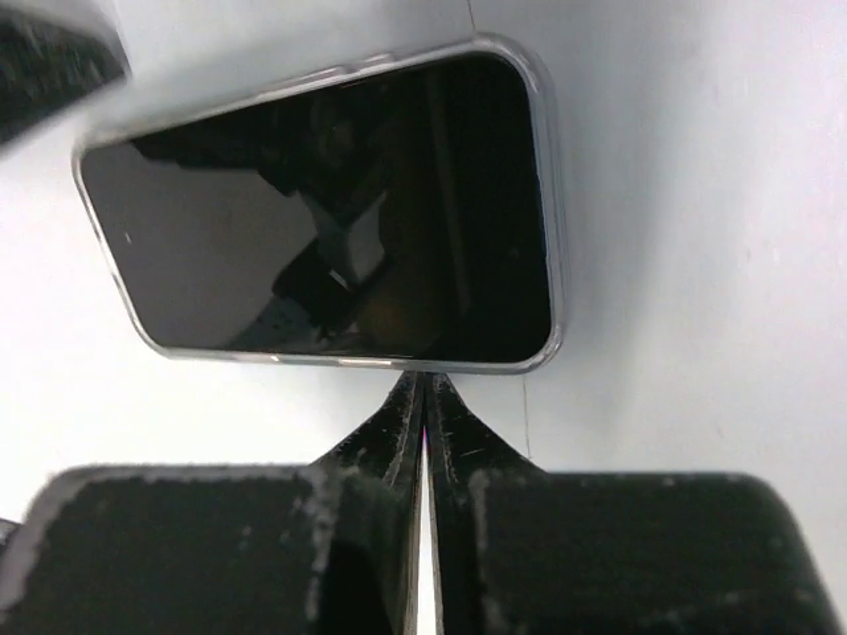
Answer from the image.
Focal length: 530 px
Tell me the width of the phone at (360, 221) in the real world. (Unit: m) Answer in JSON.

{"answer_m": 0.078}

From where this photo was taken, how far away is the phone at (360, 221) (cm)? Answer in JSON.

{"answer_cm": 14.1}

